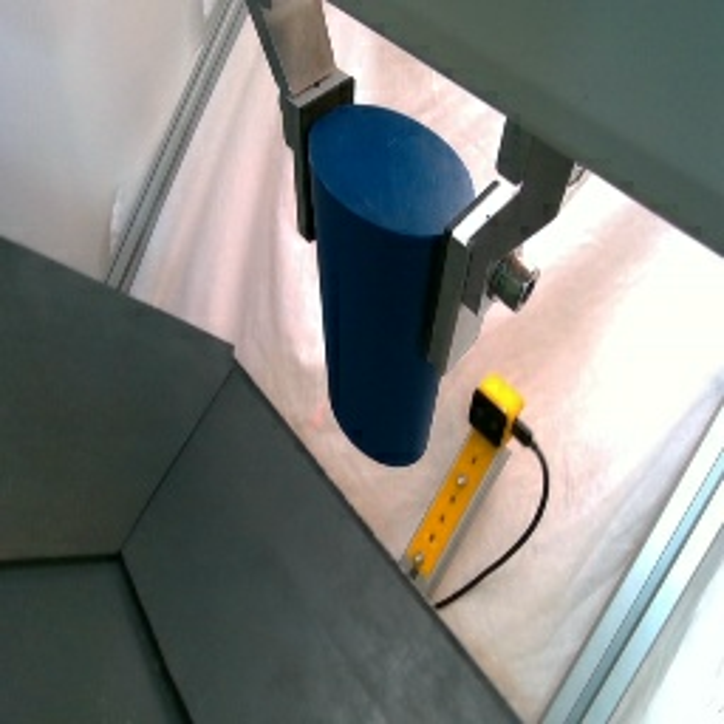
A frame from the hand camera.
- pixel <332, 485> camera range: 50.0 centimetres
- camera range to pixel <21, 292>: 39.1 centimetres
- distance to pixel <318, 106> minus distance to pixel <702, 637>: -24.6 centimetres
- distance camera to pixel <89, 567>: 41.7 centimetres
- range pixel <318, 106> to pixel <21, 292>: 38.7 centimetres
